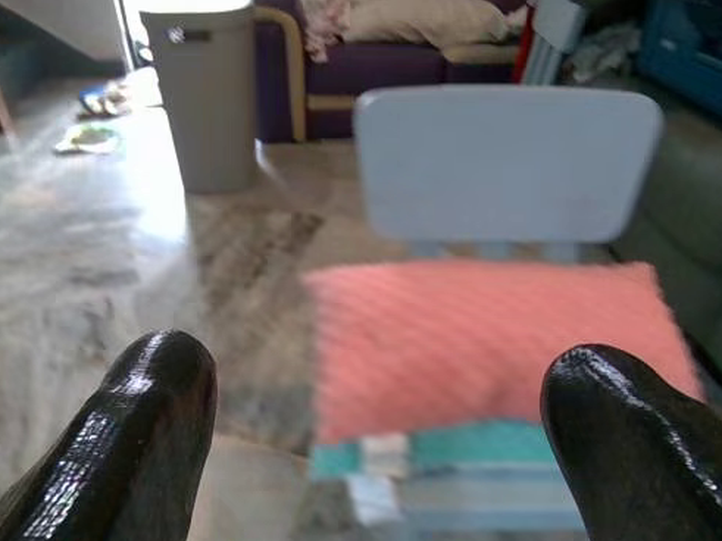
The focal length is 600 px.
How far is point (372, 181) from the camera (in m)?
0.743
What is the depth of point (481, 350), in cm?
61.3
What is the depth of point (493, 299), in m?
0.659
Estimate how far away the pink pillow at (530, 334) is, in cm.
67.5
